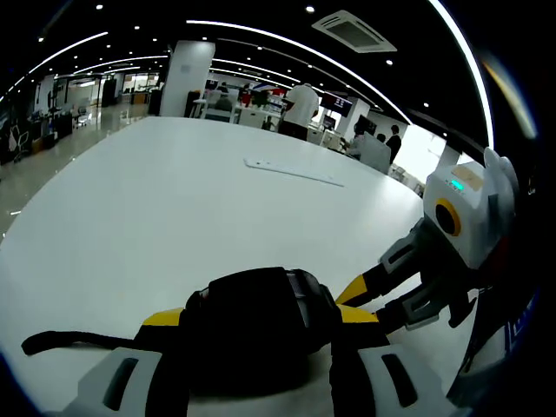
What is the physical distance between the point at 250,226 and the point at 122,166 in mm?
278

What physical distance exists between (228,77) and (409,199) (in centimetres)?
696.1

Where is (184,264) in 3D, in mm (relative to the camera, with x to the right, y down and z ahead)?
(-80, 42, 160)

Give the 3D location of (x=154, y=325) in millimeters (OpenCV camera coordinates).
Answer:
(-56, 51, 67)

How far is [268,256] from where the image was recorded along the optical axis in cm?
20.2

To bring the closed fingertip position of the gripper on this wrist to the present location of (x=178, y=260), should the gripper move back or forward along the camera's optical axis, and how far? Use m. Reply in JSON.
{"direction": "forward", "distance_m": 0.046}

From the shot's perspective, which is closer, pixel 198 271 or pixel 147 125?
pixel 198 271

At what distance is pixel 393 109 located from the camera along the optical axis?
4.273 metres

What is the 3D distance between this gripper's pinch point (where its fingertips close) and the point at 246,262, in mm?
76

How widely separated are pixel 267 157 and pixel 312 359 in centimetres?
46.8

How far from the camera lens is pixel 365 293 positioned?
0.479 feet

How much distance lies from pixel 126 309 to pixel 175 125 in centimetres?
67.0

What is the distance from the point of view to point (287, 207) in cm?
30.2

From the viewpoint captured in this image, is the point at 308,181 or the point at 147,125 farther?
the point at 147,125

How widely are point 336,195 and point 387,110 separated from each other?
23.503ft

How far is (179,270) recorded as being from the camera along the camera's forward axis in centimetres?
15.3

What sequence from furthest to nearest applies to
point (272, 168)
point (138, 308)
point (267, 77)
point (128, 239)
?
point (267, 77), point (272, 168), point (128, 239), point (138, 308)

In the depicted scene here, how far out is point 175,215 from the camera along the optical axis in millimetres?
208

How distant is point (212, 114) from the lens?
8.838 ft

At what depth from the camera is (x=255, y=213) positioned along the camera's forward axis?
10.30 inches

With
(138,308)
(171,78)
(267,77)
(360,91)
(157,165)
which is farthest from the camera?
(267,77)

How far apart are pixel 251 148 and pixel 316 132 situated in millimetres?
4009

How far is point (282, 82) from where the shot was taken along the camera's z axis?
17.634 feet

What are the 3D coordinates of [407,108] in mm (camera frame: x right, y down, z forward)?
(4363, -3511, 3674)

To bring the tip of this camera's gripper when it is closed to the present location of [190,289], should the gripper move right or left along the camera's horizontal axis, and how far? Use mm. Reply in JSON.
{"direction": "left", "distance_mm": 71}

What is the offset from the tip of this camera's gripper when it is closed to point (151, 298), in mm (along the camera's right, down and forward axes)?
(-100, 6, 6)
